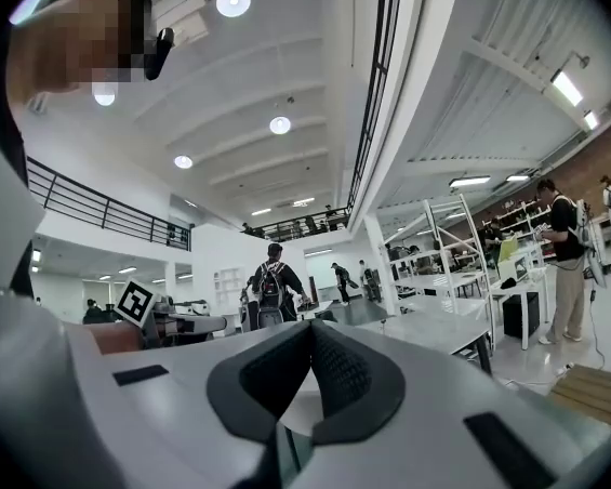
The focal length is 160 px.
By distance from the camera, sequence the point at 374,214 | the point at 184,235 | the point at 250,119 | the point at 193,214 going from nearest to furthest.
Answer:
1. the point at 374,214
2. the point at 250,119
3. the point at 184,235
4. the point at 193,214

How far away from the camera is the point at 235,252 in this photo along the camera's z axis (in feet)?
15.742

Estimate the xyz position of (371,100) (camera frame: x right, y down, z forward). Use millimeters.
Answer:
(1053, -2355, 2010)

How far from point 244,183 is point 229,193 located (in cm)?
105.7

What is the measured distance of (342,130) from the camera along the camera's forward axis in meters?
3.975

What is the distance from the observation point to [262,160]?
6.135 meters

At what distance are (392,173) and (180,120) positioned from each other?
602.3 cm

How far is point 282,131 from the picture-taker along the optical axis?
368.1 centimetres

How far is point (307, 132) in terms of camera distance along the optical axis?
524.7 cm

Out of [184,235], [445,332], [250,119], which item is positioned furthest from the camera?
[184,235]

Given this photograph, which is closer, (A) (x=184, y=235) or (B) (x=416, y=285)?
(B) (x=416, y=285)

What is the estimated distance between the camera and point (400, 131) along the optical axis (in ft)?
4.588

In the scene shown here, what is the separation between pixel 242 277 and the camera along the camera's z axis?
15.077ft

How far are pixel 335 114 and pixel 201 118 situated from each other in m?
4.081

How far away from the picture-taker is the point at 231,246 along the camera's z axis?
4.859 m

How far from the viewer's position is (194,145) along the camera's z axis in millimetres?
4646

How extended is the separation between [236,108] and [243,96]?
1.503 ft

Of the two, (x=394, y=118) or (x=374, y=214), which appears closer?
(x=394, y=118)

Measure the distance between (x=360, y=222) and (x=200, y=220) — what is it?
22.357ft

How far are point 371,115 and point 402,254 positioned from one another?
2567 mm

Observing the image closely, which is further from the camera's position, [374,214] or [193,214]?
[193,214]

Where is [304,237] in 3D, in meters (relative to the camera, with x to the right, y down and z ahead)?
(-0.043, -0.267, 6.212)

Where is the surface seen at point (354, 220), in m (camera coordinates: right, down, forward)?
(1.494, -0.748, 4.855)
